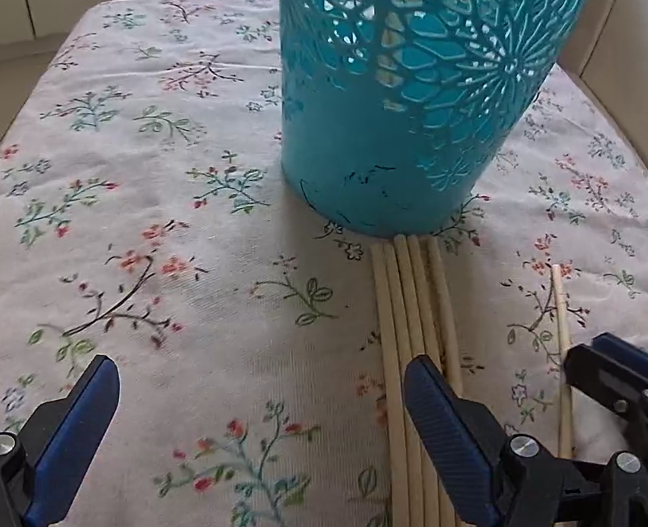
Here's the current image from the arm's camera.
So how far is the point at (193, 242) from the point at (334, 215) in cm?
6.5
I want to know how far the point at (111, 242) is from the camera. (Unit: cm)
16.2
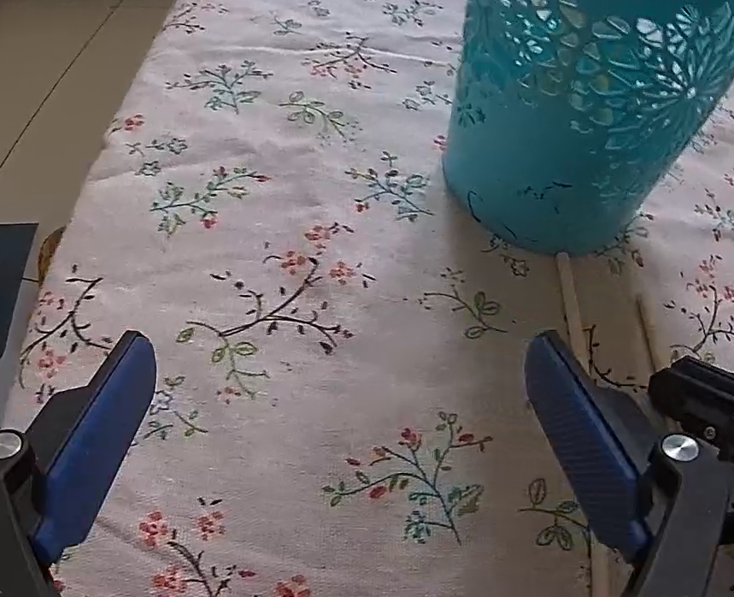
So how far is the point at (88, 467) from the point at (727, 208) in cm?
33.7
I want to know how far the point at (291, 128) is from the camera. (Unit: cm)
24.8
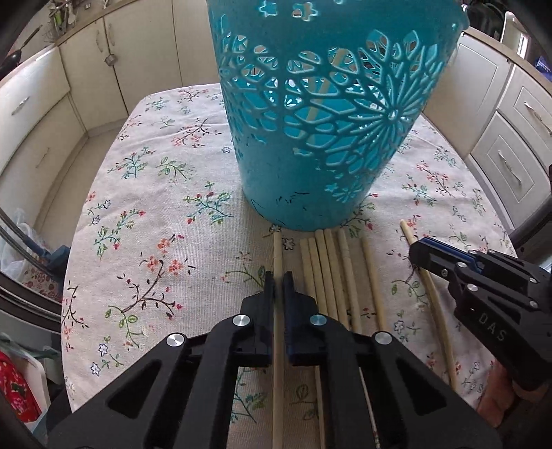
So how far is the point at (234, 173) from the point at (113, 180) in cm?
12.8
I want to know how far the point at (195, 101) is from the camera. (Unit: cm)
24.7
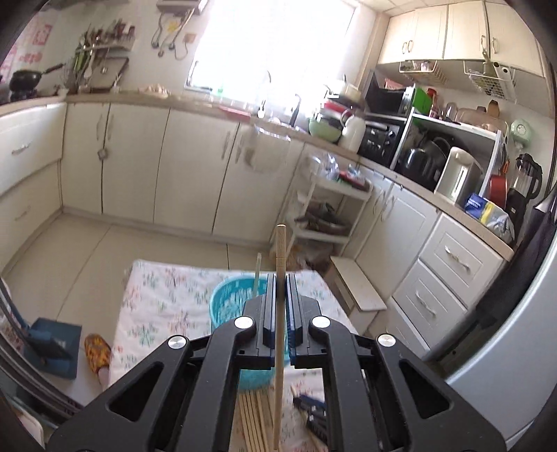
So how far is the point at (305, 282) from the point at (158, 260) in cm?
82.3
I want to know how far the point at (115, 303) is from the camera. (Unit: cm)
67.7
